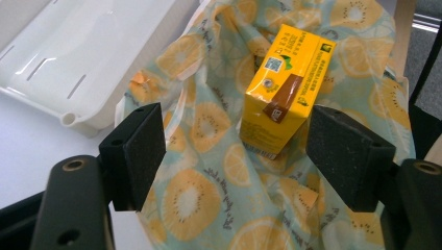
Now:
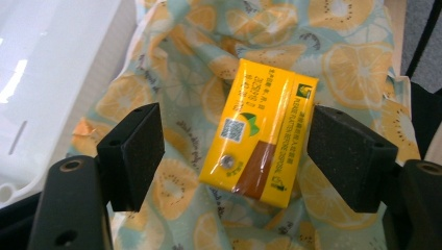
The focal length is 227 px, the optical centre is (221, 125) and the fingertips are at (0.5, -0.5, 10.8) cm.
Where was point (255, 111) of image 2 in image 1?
[290, 55]
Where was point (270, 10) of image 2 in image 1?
[300, 12]
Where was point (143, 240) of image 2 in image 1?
[182, 158]
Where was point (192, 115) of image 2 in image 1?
[225, 84]
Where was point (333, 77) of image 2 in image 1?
[346, 57]
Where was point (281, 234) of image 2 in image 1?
[292, 179]
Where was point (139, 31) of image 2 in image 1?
[202, 6]
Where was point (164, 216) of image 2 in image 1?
[197, 150]
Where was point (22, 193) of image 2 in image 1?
[82, 119]
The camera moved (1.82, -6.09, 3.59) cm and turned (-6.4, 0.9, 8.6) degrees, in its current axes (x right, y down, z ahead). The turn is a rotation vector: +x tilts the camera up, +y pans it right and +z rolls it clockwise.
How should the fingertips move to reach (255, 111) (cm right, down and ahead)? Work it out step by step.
Same point in image 1: (290, 55)
Lens distortion: small
Corrected for the turn = (290, 55) rotated by (6.4, -0.9, -8.6) degrees = (276, 17)
Shift in y = 17 - 111 = -94 px
Pixels from centre = 17 - 125 = -108 px
Depth = (focal length · move down - pixels from centre · move ahead) / shift = (227 · (-6.09) - (-108) · 3.59) / (-94) = (-1382.43 - (-387.72)) / (-94) = -994.71 / (-94) = 10.6 cm
Right of the camera = (x - centre x) · depth / focal length = (255 - 221) · 10.6 / 227 = 1.6 cm
Down from the camera = (y - centre y) · depth / focal length = (111 - 125) · 10.6 / 227 = -0.7 cm
Offset = (right, down, depth) - fingertips = (1.6, -0.7, 10.6) - (0.5, -0.5, 10.8) = (1.1, -0.2, -0.2) cm
Would the fingertips close on that exact spot? yes
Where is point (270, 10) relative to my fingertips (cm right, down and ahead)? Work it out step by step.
Same point in image 1: (300, 12)
Lens distortion: small
Corrected for the turn = (300, 12) rotated by (6.4, -0.9, -8.6) degrees = (280, -32)
Shift in y = -32 - 10 = -42 px
Pixels from centre = -32 - 125 = -157 px
Depth = (focal length · move down - pixels from centre · move ahead) / shift = (227 · (-6.09) - (-157) · 3.59) / (-42) = (-1382.43 - (-563.63)) / (-42) = -818.8 / (-42) = 19.5 cm
Right of the camera = (x - centre x) · depth / focal length = (270 - 221) · 19.5 / 227 = 4.2 cm
Down from the camera = (y - centre y) · depth / focal length = (10 - 125) · 19.5 / 227 = -9.9 cm
Offset = (right, down, depth) - fingertips = (4.2, -9.9, 19.5) - (0.5, -0.5, 10.8) = (3.7, -9.4, 8.7) cm
Would the fingertips close on that exact spot? no
